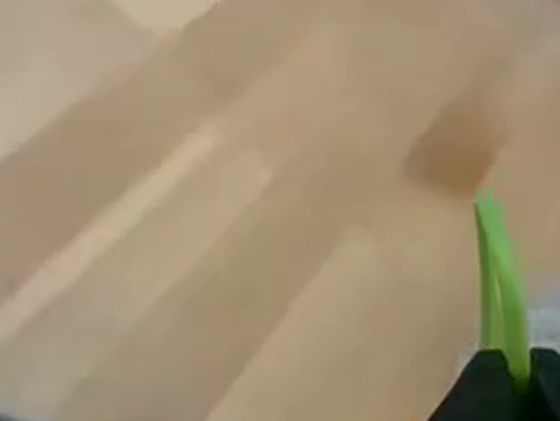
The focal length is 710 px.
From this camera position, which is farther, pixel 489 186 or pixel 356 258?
pixel 489 186

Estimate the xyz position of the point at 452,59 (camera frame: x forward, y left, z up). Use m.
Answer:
(0.488, -0.121, 0.106)

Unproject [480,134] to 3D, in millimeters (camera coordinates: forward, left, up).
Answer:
(462, -134, 52)

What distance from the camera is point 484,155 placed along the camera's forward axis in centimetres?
45.4

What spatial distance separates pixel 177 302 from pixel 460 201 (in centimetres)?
18.5

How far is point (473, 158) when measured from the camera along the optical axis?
1.473ft

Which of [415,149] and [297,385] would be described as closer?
[297,385]

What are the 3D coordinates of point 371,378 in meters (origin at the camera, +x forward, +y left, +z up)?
(0.350, -0.046, -0.084)

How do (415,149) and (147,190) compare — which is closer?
(147,190)

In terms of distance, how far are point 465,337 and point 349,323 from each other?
0.229 ft

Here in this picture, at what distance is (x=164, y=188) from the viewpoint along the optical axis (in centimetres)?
36.7

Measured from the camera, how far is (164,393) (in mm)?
318

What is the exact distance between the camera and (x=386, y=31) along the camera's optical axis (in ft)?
1.568

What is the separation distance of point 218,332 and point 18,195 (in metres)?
0.105

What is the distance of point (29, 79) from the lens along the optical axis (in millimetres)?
373

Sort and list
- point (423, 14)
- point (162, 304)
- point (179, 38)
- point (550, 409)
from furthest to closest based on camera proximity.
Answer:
point (423, 14), point (179, 38), point (162, 304), point (550, 409)

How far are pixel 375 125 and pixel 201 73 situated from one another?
105 millimetres

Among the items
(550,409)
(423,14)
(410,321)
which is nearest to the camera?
(550,409)

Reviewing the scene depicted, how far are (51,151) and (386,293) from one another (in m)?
0.175

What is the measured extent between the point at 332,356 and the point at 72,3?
22.6 centimetres

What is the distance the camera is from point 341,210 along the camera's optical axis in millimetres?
394

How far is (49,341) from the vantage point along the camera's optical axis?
12.42 inches

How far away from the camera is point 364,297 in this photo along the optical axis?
37.3cm
